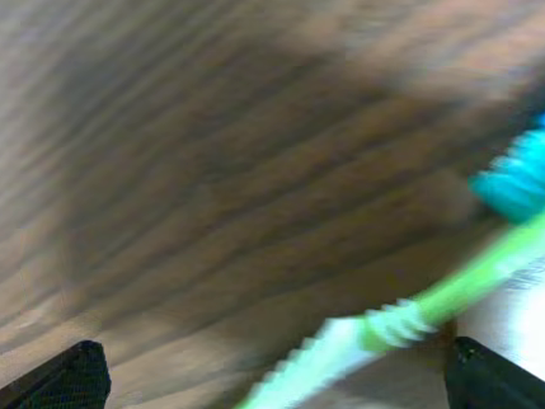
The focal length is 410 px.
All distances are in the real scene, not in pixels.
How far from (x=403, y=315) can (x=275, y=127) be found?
5.3cm

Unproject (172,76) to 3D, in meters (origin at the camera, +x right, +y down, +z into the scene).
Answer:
(-0.025, -0.032, 0.105)

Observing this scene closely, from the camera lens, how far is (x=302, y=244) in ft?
0.34

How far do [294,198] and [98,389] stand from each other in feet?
0.21

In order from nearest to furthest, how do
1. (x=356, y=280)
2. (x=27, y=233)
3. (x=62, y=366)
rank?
(x=62, y=366) < (x=356, y=280) < (x=27, y=233)

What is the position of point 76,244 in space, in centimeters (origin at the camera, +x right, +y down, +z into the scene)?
(-5.8, 1.2, 12.0)

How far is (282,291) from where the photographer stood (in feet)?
0.35

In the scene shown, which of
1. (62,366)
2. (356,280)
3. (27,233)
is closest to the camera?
(62,366)

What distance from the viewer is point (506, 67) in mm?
85

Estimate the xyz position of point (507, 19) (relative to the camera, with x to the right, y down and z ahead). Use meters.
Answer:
(0.047, -0.037, 0.084)

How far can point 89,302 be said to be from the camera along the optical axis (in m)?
0.12

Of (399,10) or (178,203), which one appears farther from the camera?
(178,203)

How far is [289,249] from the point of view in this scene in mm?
103

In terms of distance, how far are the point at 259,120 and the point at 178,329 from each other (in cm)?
6.2

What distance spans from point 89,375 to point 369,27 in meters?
0.10

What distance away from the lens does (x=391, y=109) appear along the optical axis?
9.2cm

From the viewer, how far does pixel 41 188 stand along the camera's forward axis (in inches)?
4.75

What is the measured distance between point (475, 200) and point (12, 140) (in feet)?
0.41

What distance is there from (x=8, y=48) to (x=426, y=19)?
11.1 cm

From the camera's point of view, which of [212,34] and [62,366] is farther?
[212,34]

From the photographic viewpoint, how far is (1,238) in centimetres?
12.8

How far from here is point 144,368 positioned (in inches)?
4.76
